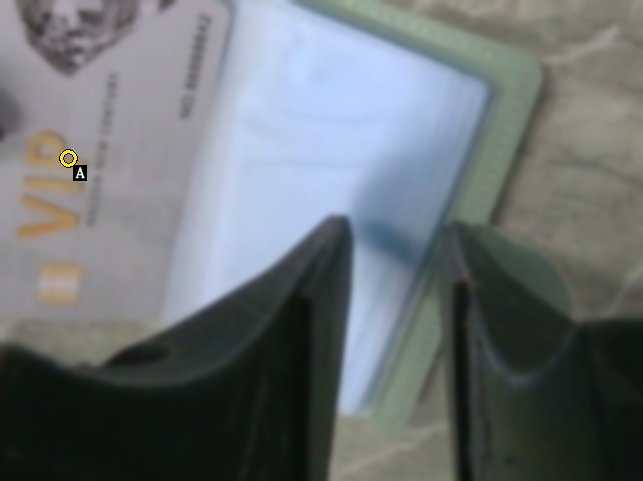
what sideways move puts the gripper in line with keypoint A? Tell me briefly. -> It's 7.6 cm to the left.
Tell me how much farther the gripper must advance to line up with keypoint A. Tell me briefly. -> 1.1 cm or so.
